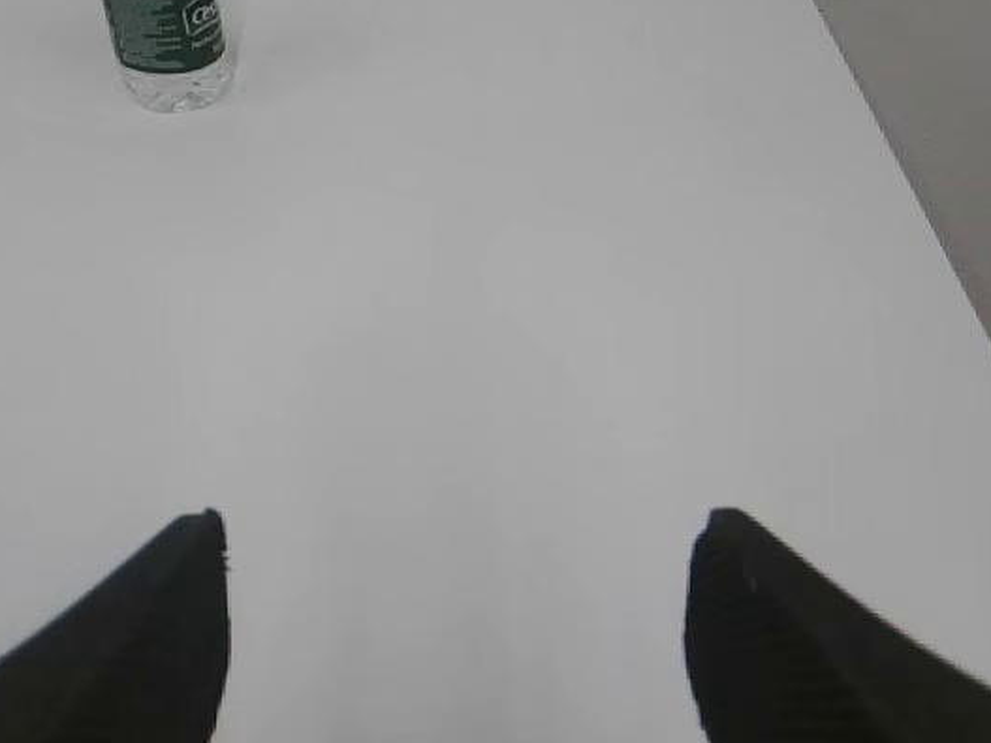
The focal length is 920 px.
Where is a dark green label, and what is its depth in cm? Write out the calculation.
Location: (166, 29)
Edges: (109, 24), (219, 13)
Size in pixels = √((219 - 109)² + (24 - 13)²) = 111 px
Physical size ≈ 5.8 cm
Distance from the camera = focal length × physical size / size in pixels = 920 × 5.8 / 111 = 48.1 cm
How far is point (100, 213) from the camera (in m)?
0.474
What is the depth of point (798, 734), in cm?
8.6
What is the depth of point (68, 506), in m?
0.358
